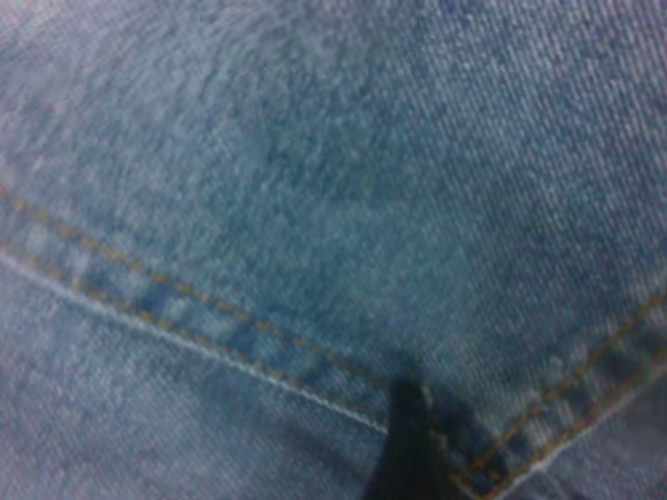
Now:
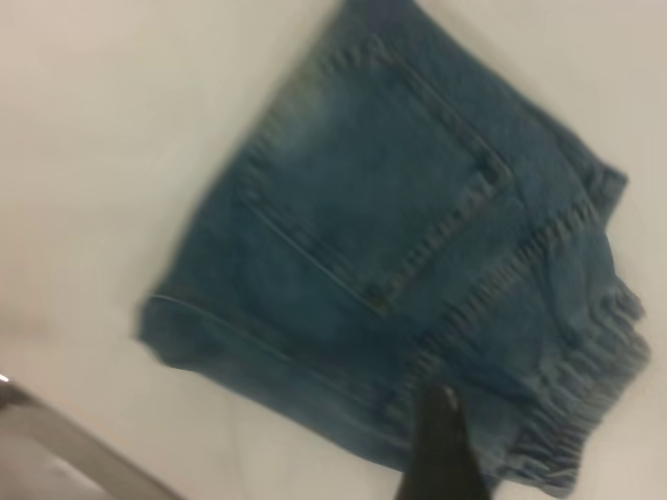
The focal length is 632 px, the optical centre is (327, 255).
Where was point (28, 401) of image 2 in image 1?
out of view
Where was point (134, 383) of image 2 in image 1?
out of view
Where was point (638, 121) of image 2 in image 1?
out of view
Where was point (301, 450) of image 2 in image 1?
out of view
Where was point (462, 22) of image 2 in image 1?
out of view
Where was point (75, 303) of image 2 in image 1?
out of view
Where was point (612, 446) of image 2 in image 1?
out of view
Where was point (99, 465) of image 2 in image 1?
out of view
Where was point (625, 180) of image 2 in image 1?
out of view
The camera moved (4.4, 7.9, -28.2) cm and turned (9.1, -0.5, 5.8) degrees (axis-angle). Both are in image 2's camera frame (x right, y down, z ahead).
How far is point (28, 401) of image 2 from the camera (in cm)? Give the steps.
In image 1: out of view, so can't triangulate
Depth ≈ 41.6 cm
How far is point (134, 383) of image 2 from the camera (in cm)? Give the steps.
In image 1: out of view, so can't triangulate
Depth ≈ 41.5 cm
